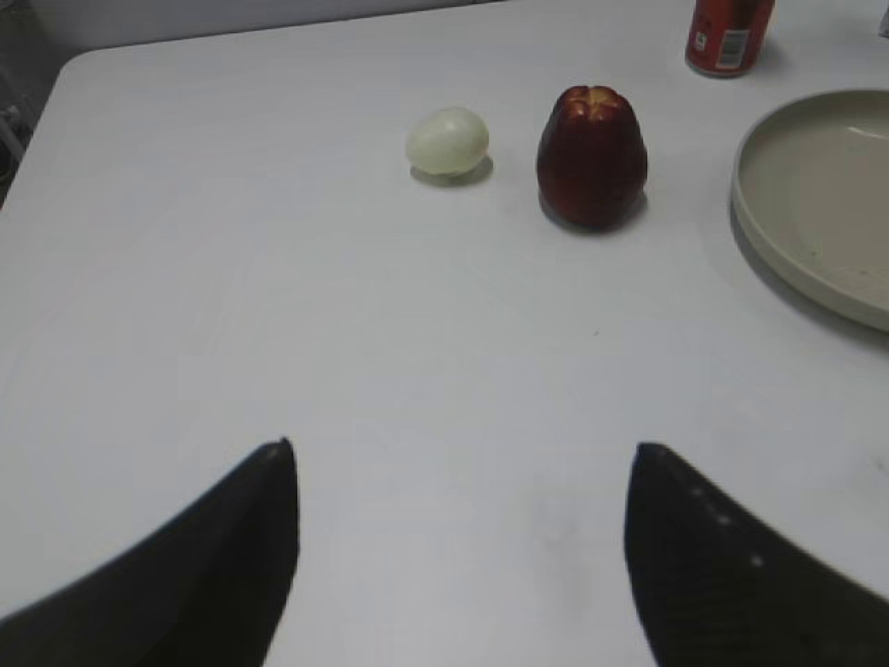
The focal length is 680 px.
The correct sideways move for the gripper to avoid the apple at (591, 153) is to the left.
Which way the apple moves to reach the plate at (810, 181), left or right in the image: right.
best vertical move in the frame to get closer to the apple: up
